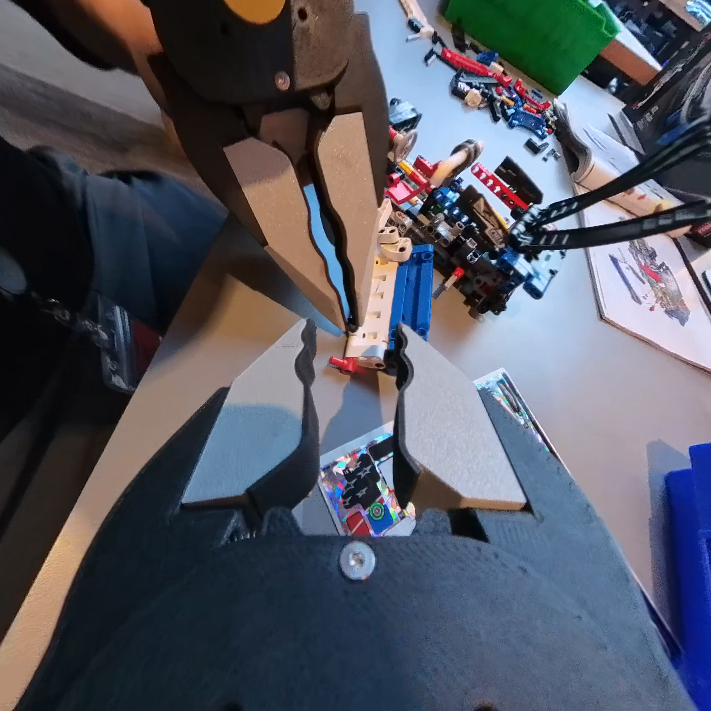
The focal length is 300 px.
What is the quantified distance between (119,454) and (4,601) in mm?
100

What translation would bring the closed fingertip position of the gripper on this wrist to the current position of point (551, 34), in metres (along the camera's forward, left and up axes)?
(0.365, -0.342, 0.543)

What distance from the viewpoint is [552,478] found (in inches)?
2.67

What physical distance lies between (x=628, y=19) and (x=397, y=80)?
150.46 inches

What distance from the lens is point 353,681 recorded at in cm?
3.8

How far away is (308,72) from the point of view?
0.395ft

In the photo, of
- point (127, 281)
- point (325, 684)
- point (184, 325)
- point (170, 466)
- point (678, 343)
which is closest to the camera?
point (325, 684)

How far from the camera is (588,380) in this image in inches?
10.05

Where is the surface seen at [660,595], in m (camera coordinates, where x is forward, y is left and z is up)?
(0.190, -0.194, -0.153)

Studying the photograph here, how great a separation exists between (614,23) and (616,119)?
19.4 cm

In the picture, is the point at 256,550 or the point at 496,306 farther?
the point at 496,306

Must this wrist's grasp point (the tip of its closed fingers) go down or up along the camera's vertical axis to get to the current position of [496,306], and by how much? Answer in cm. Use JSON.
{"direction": "up", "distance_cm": 2.2}

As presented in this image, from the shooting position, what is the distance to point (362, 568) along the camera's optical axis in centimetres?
5.3

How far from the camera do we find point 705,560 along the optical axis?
0.585 feet

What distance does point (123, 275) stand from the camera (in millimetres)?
262

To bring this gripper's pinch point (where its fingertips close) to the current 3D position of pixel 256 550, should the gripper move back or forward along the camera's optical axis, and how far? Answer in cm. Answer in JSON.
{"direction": "back", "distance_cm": 10.2}

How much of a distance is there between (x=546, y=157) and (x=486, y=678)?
57.0 centimetres

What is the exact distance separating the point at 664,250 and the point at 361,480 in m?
0.56

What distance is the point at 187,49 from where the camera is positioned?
106 mm

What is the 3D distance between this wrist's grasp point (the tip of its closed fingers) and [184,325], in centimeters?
9.1

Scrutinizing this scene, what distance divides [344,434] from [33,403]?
174mm

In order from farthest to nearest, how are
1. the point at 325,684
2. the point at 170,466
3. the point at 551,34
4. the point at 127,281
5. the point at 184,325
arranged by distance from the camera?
the point at 551,34, the point at 127,281, the point at 184,325, the point at 170,466, the point at 325,684

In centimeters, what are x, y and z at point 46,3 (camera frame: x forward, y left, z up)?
(15.5, 16.1, 18.4)

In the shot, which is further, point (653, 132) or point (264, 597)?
point (653, 132)

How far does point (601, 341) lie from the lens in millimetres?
287

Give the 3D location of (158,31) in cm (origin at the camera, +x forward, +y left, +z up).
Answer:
(10.2, 6.8, 11.1)

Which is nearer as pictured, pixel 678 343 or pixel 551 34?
pixel 678 343
